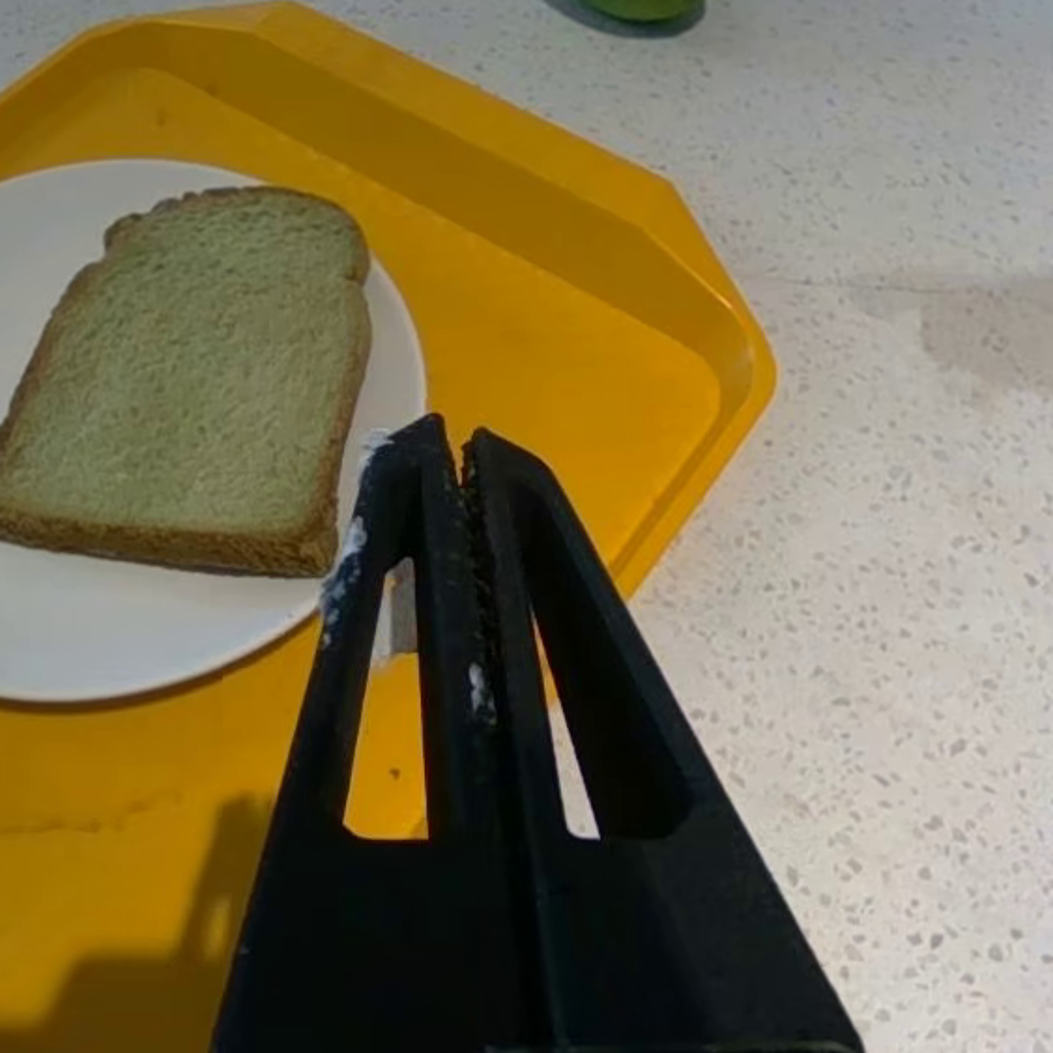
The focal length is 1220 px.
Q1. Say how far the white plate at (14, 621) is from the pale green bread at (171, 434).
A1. about 6.9 cm

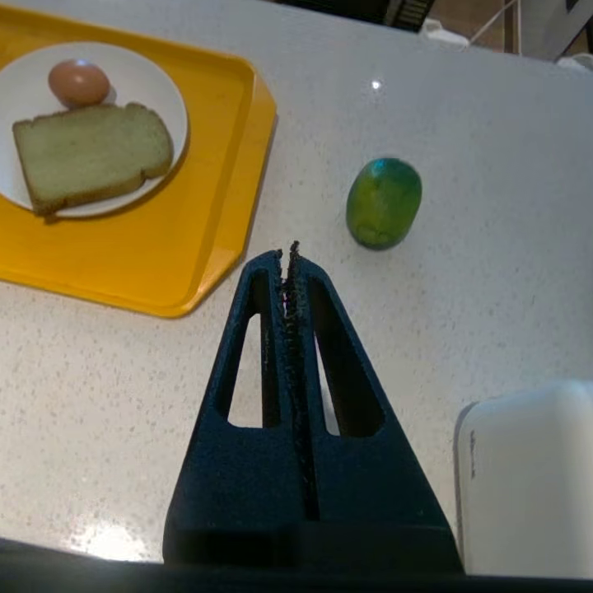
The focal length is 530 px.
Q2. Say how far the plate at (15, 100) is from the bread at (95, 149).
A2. about 10.2 cm

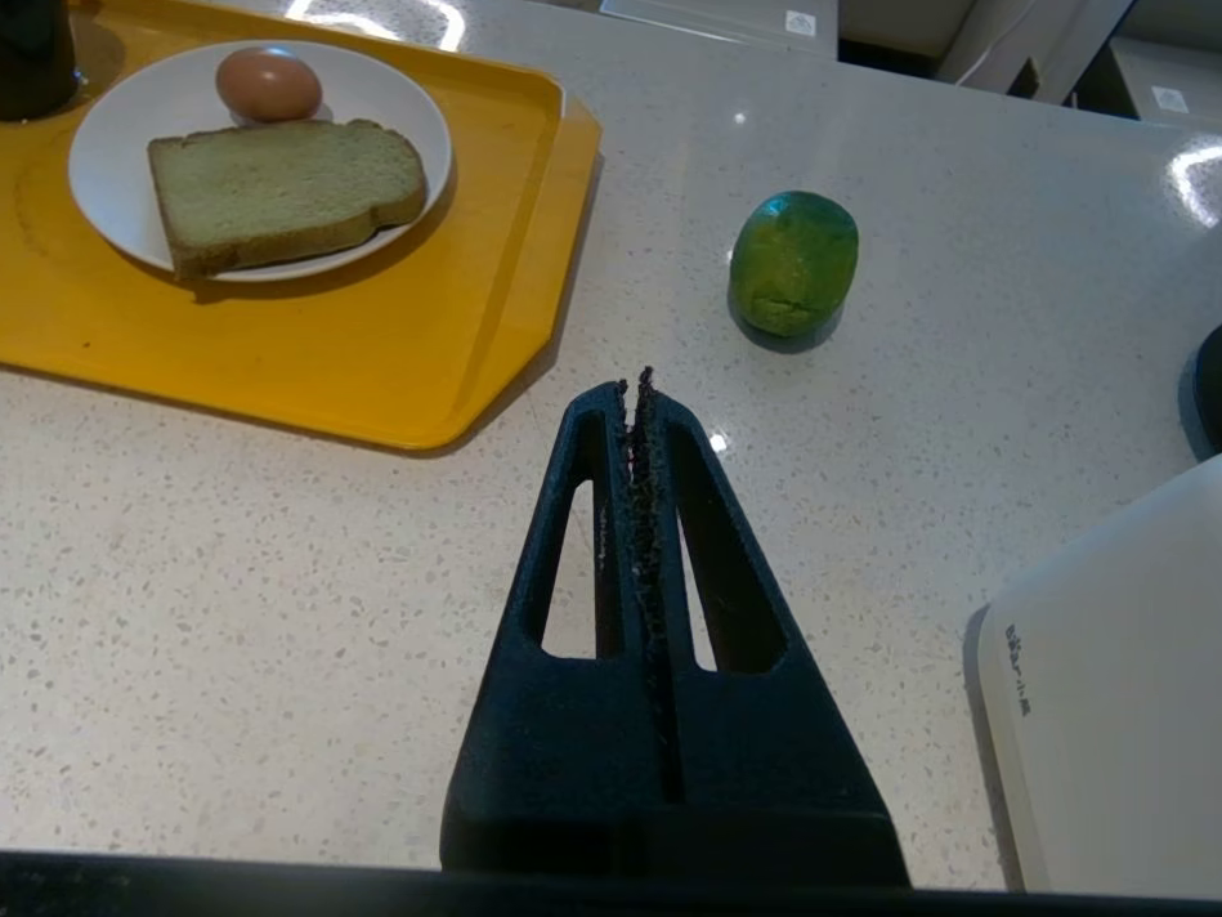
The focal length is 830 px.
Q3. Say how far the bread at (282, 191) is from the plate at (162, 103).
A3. about 11.2 cm

